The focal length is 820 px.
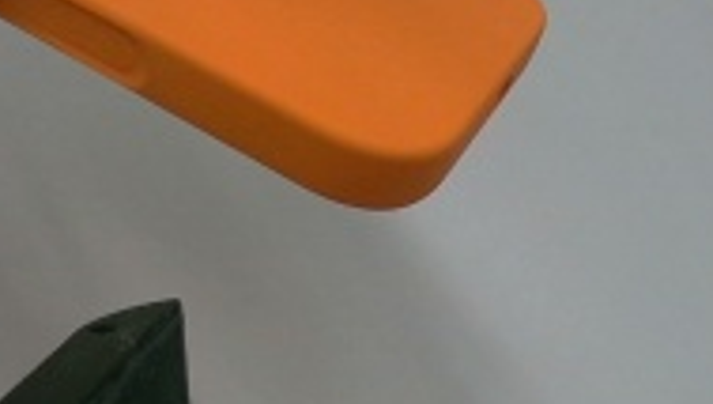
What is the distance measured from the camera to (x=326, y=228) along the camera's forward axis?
0.272 m

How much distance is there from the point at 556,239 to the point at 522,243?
1.5cm

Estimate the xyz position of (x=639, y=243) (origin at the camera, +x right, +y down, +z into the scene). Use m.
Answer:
(0.110, 0.016, 0.310)

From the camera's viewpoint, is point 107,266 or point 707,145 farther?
point 707,145

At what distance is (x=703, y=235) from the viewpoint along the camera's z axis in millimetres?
325

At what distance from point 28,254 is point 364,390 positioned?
10.1cm

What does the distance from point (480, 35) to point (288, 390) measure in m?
0.126

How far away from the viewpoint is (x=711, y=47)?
0.433 metres

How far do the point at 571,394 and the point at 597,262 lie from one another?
2.45 inches

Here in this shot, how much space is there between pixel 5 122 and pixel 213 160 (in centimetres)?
6.3

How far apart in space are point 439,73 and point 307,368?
0.425ft

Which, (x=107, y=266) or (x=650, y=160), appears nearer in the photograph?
(x=107, y=266)

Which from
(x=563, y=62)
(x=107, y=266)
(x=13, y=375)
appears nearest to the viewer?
(x=13, y=375)

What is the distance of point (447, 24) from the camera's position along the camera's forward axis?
0.451 ft

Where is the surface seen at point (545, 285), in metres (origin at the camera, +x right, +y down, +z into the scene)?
(0.066, 0.029, 0.282)

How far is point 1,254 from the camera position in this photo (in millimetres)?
233

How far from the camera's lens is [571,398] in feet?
0.822

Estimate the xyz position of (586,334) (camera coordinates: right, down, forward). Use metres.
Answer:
(0.078, 0.045, 0.271)

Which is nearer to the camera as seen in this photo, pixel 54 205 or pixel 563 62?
pixel 54 205

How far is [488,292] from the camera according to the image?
0.272 m

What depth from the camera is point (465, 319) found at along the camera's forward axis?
0.262 m

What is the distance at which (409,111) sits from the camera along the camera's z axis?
11.6cm

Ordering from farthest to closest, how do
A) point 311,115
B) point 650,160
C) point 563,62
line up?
point 563,62 > point 650,160 > point 311,115
